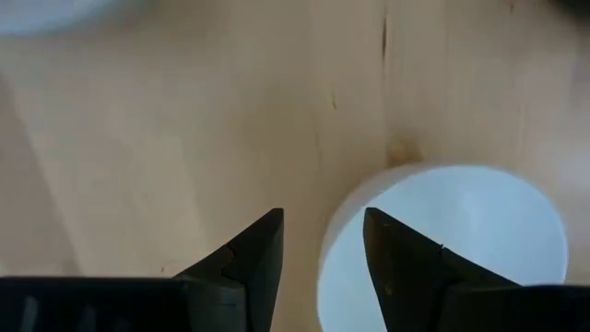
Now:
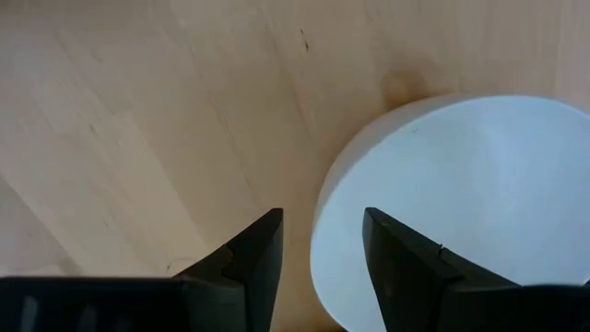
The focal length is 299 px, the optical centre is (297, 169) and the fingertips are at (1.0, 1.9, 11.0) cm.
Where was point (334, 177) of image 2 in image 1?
[340, 221]
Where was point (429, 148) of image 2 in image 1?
[419, 201]
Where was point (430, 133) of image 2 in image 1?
[421, 189]
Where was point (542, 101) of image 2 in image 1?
[506, 175]
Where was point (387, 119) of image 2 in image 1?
[387, 175]
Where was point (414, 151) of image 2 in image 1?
[407, 203]
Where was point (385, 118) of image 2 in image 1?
[386, 174]
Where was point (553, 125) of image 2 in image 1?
[514, 194]
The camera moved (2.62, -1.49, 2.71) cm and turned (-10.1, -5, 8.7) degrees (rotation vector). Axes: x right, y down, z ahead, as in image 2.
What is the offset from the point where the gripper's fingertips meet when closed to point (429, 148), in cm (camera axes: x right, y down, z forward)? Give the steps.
Same point in image 1: (419, 201)
Lens distortion: small
Without the rotation = (419, 201) rotated by (10.1, 5, -8.7) degrees = (450, 127)
Shift in x = 450 - 429 = 21 px
Pixels from centre = 450 - 297 = 153 px
Depth = (focal length × move right - pixels from centre × move ahead) / shift = (299 × 2.62 - 153 × 2.71) / 21 = (783.38 - 414.63) / 21 = 368.75 / 21 = 17.6 cm
Right of the camera = (x - centre x) × depth / focal length = (429 - 297) × 17.6 / 299 = 7.8 cm
Down from the camera = (y - centre y) × depth / focal length = (148 - 169) × 17.6 / 299 = -1.2 cm
Offset = (right, down, depth) - fingertips = (7.8, -1.2, 17.6) - (1.0, 1.9, 11.0) = (6.8, -3.1, 6.6) cm
Would closing now pinch that exact spot? no
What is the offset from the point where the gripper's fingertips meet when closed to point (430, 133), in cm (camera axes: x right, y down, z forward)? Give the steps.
Same point in image 1: (421, 189)
Lens distortion: small
Without the rotation = (421, 189) rotated by (10.1, 5, -8.7) degrees = (452, 114)
Shift in x = 452 - 430 = 22 px
Pixels from centre = 452 - 297 = 155 px
Depth = (focal length × move right - pixels from centre × move ahead) / shift = (299 × 2.62 - 155 × 2.71) / 22 = (783.38 - 420.05) / 22 = 363.33 / 22 = 16.5 cm
Right of the camera = (x - centre x) × depth / focal length = (430 - 297) × 16.5 / 299 = 7.3 cm
Down from the camera = (y - centre y) × depth / focal length = (133 - 169) × 16.5 / 299 = -2.0 cm
Offset = (right, down, depth) - fingertips = (7.3, -2.0, 16.5) - (1.0, 1.9, 11.0) = (6.3, -3.9, 5.5) cm
Would closing now pinch that exact spot? no
